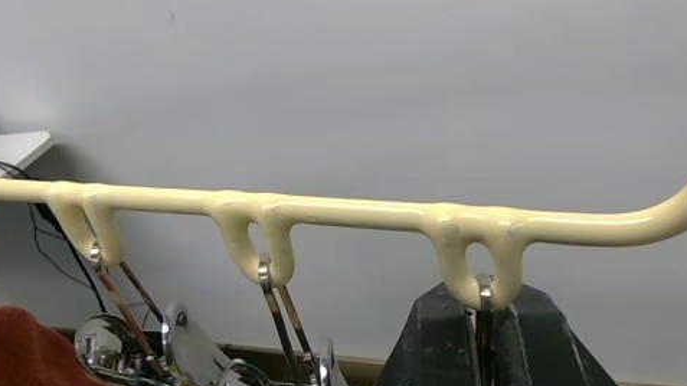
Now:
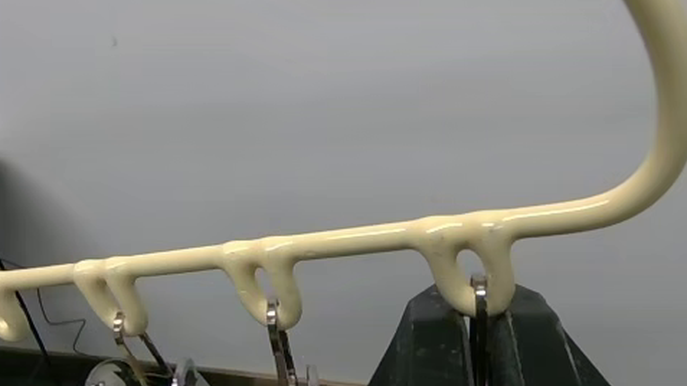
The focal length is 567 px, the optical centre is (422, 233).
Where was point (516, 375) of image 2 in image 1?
on the gripper
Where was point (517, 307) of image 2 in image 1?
on the gripper
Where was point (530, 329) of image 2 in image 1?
on the gripper
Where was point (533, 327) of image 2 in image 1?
on the gripper
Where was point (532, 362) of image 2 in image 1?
on the gripper
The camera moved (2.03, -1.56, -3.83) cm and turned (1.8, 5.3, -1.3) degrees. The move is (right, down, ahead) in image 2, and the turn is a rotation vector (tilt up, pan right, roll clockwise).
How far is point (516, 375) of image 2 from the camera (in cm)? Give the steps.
In image 1: it moves with the camera, so can't triangulate
Depth ≈ 7.1 cm
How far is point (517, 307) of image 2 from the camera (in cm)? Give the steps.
In image 1: it moves with the camera, so can't triangulate
Depth ≈ 8.4 cm
